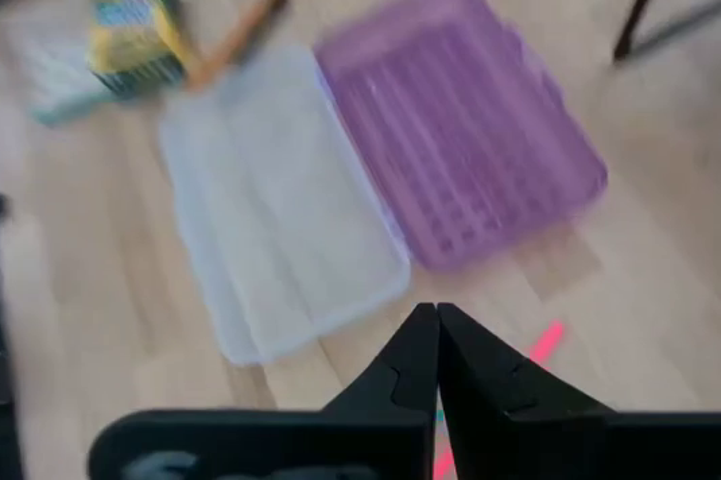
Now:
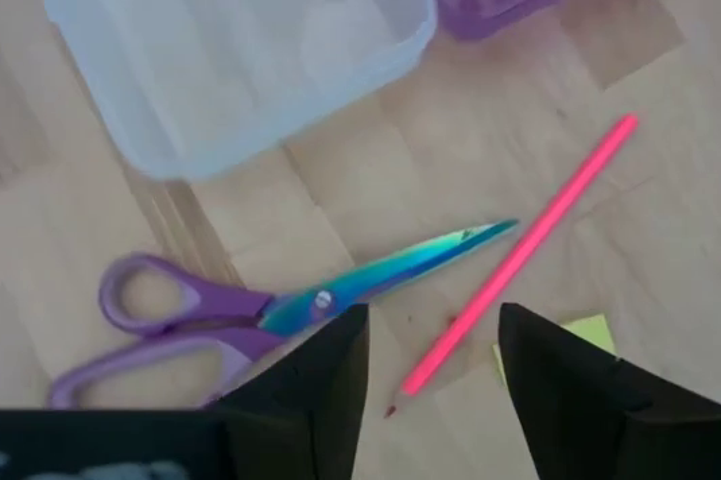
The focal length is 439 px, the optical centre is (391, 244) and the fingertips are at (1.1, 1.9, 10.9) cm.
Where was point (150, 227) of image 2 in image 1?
[231, 392]
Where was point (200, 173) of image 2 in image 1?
[269, 359]
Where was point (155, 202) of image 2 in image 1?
[240, 377]
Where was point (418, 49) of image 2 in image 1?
[406, 278]
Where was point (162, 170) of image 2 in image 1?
[244, 364]
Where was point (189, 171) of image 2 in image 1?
[262, 359]
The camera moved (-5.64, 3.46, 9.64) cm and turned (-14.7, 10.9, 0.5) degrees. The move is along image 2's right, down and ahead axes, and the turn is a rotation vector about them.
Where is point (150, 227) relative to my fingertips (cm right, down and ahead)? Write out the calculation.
Same point in image 1: (231, 392)
Lens distortion: small
Without the rotation = (231, 392) rotated by (14.7, -10.9, -0.5) degrees = (141, 283)
Parallax in y = 283 - 227 = 56 px
Pixels from centre = 283 - 244 = 39 px
Depth = (focal length * move down - pixels from centre * move ahead) / parallax = (439 * 3.46 - 39 * 9.64) / 56 = (1518.94 - 375.96) / 56 = 1142.98 / 56 = 20.4 cm
Right of the camera = (x - centre x) * depth / focal length = (150 - 391) * 20.4 / 439 = -11.2 cm
Down from the camera = (y - centre y) * depth / focal length = (227 - 244) * 20.4 / 439 = -0.8 cm
Offset = (right, down, depth) - fingertips = (-11.2, -0.8, 20.4) - (1.1, 1.9, 10.9) = (-12.3, -2.7, 9.5) cm
Between the fingers? no
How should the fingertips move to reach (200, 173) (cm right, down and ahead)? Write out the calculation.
Same point in image 1: (269, 359)
Lens distortion: small
Without the rotation = (269, 359) rotated by (14.7, -10.9, -0.5) degrees = (179, 249)
Parallax in y = 249 - 173 = 76 px
Pixels from centre = 249 - 244 = 5 px
Depth = (focal length * move down - pixels from centre * move ahead) / parallax = (439 * 3.46 - 5 * 9.64) / 76 = (1518.94 - 48.2) / 76 = 1470.74 / 76 = 19.4 cm
Right of the camera = (x - centre x) * depth / focal length = (200 - 391) * 19.4 / 439 = -8.4 cm
Down from the camera = (y - centre y) * depth / focal length = (173 - 244) * 19.4 / 439 = -3.1 cm
Offset = (right, down, depth) - fingertips = (-8.4, -3.1, 19.4) - (1.1, 1.9, 10.9) = (-9.5, -5.0, 8.5) cm
Between the fingers? no
